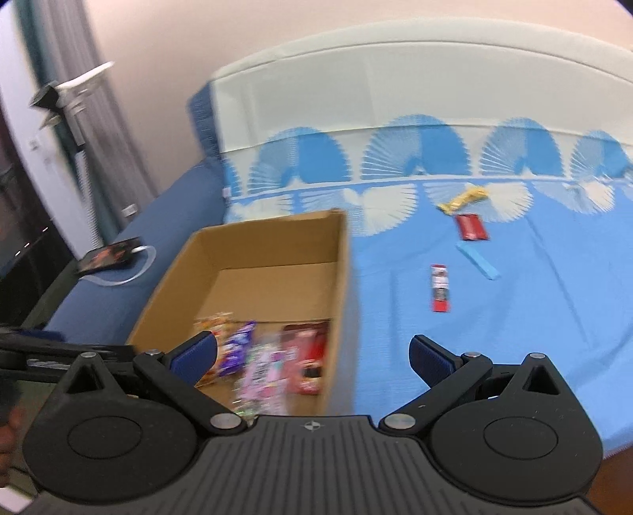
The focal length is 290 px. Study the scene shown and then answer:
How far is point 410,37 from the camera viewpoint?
1.727 feet

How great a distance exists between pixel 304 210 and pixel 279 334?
0.36 metres

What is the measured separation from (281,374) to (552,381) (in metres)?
0.32

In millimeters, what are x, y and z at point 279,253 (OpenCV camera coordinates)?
(-62, -20, 540)

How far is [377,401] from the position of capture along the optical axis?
0.34 m

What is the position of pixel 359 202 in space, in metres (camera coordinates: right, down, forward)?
(0.107, -0.145, 0.681)

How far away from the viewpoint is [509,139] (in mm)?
579

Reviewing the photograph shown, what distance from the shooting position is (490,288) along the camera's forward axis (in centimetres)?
42.3

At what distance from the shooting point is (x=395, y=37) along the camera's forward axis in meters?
0.54

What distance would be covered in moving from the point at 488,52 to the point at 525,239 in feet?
1.54

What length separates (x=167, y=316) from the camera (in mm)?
428

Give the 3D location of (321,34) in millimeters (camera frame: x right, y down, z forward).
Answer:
(20, -568, 574)

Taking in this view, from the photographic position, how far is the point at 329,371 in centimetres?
25.9

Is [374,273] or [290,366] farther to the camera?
[374,273]

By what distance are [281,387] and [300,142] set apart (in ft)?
1.90

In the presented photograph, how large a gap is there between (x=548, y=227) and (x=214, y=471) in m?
0.68

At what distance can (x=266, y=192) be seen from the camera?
0.75 meters

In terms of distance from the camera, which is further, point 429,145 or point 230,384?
point 429,145

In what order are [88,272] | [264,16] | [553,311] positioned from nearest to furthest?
[553,311] → [88,272] → [264,16]

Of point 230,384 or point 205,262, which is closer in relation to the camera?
point 230,384

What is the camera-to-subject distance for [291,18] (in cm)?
64.6

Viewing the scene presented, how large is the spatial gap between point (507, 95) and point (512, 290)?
1.660 feet

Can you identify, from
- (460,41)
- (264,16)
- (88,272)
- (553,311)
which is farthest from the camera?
(264,16)
